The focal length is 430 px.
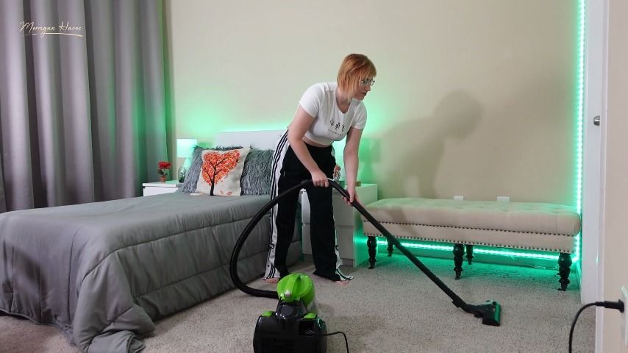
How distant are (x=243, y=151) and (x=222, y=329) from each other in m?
1.57

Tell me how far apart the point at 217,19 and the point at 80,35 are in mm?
1168

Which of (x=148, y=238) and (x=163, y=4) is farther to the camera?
(x=163, y=4)

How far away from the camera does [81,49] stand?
3576 mm

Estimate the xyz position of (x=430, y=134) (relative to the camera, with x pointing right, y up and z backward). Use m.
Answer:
(0.86, 0.31, -3.17)

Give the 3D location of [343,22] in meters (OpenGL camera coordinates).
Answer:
(0.24, 1.23, -3.45)

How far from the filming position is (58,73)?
139 inches

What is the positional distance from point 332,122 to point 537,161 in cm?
147

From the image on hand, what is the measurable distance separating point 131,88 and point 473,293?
336 centimetres

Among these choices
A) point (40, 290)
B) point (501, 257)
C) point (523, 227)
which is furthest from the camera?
point (501, 257)

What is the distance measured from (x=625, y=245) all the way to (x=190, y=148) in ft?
11.5

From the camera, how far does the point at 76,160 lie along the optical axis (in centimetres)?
357

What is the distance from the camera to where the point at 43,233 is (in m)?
1.91

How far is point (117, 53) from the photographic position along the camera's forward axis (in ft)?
13.1

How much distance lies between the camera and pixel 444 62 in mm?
3102

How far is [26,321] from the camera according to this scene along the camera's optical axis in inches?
78.5

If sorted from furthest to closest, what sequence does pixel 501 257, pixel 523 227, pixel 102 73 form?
pixel 102 73 > pixel 501 257 > pixel 523 227

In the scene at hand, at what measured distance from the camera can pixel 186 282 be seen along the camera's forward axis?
2.12 metres

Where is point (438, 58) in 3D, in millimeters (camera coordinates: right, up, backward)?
(901, 853, -3119)

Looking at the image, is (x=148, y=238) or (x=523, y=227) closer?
(x=148, y=238)

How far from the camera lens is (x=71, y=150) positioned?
11.7 feet

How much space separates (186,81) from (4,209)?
75.1 inches
